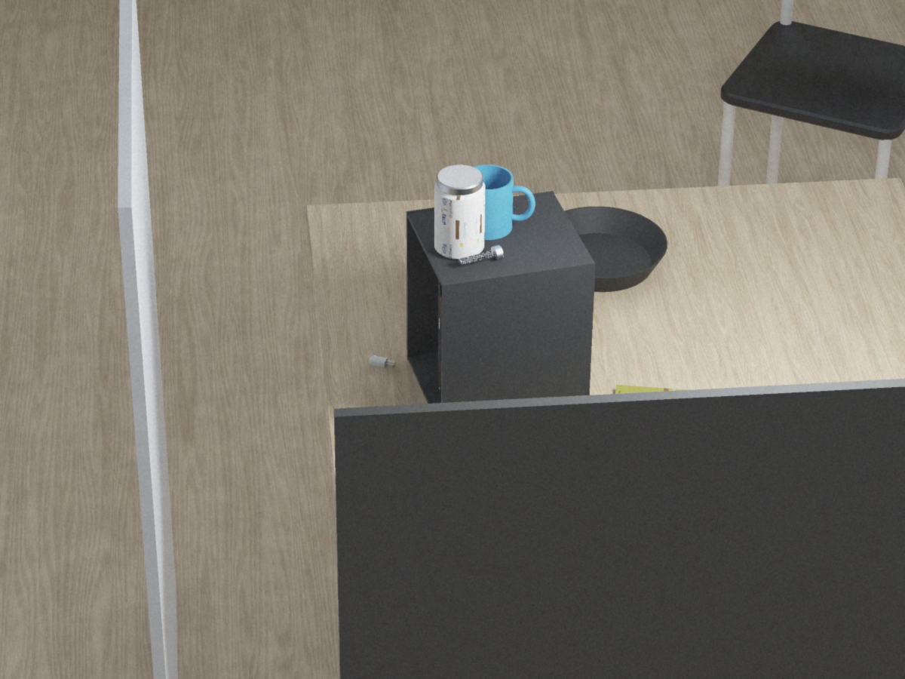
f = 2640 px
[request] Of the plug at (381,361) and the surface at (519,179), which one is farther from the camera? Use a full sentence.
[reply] Seen from the camera, of the surface at (519,179) and the plug at (381,361) the further one is the surface at (519,179).
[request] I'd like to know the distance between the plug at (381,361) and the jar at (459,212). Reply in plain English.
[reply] Straight-line distance, the plug at (381,361) to the jar at (459,212): 0.41 m.
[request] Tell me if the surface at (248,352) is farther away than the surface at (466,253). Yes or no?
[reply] Yes
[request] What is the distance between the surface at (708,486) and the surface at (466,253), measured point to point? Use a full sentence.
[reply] The actual distance between the surface at (708,486) and the surface at (466,253) is close to 0.56 m.
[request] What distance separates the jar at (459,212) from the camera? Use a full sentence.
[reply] In camera coordinates, the jar at (459,212) has a depth of 4.14 m.
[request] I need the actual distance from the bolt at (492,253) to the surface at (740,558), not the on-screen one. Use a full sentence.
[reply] distance from the bolt at (492,253) to the surface at (740,558) is roughly 0.62 m
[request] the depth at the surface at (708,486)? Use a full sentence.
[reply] The distance from the camera to the surface at (708,486) is 3.94 m.
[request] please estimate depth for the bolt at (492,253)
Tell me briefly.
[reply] The depth of the bolt at (492,253) is 4.18 m.
